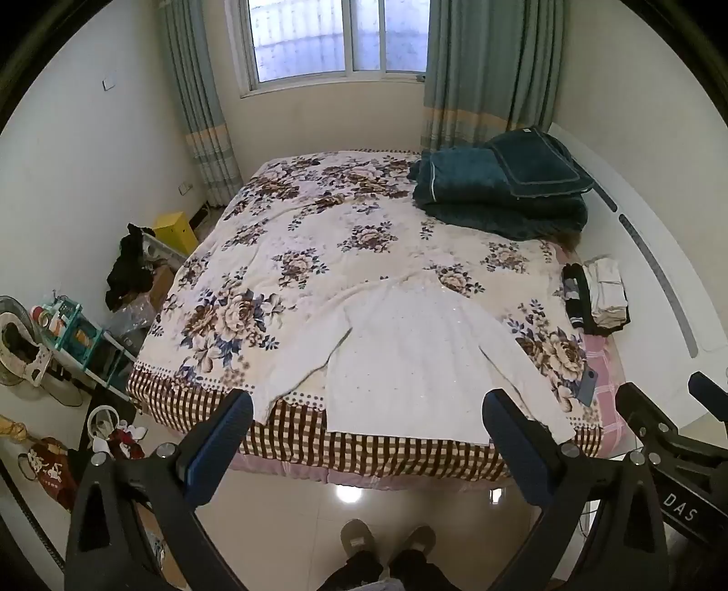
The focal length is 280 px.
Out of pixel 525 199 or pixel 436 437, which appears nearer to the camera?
pixel 436 437

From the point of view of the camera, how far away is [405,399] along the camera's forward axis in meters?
0.704

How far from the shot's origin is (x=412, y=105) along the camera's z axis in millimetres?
1487

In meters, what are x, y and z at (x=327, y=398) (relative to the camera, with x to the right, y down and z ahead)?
(-0.103, 0.240, 0.706)

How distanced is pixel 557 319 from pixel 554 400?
0.333m

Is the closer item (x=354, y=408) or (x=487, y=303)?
(x=354, y=408)

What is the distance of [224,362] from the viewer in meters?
0.779

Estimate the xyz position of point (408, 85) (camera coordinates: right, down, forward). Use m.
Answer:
(0.273, -1.462, 1.376)

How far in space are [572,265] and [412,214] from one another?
2.466 feet

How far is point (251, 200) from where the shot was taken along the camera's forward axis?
133.7 centimetres

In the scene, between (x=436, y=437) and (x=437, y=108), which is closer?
(x=436, y=437)

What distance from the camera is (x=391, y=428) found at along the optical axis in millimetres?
656

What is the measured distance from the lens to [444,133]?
1.534 metres

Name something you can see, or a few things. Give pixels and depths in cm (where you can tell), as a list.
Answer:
- floral bedspread (282, 255): 105.8 cm
- white long-sleeved sweater (410, 355): 78.6 cm
- white headboard (660, 273)
- phone (587, 387): 69.1 cm

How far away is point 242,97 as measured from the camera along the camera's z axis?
146.9 cm

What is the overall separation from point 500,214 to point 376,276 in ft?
2.015

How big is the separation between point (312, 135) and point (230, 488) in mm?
2243

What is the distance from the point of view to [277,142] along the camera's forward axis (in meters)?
1.794
